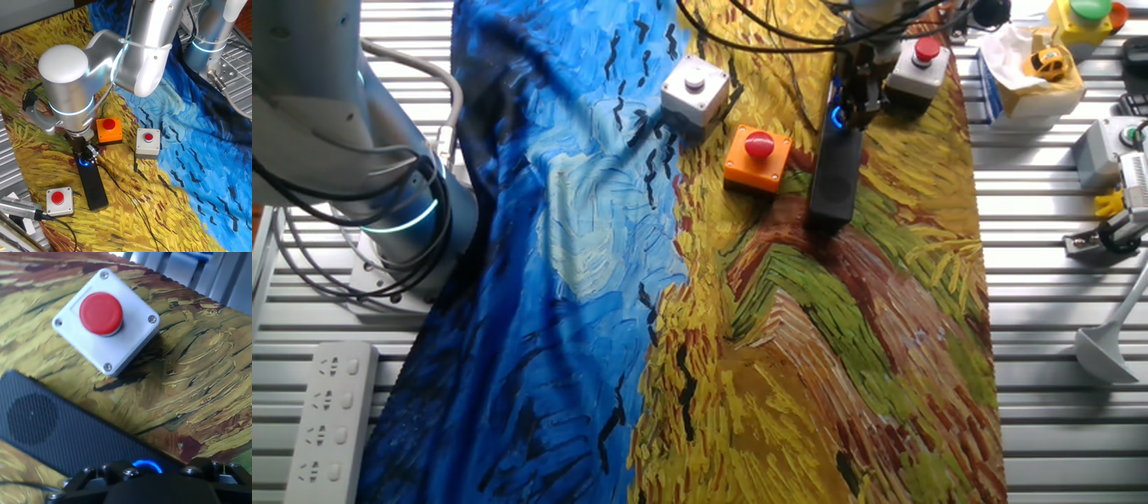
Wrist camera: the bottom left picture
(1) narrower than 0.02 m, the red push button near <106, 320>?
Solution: no
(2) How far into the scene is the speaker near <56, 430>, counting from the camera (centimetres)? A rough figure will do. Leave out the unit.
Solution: 28
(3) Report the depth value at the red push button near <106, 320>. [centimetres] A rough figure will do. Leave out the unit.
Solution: 25
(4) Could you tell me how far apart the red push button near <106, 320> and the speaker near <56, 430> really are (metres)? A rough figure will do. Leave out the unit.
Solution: 0.11
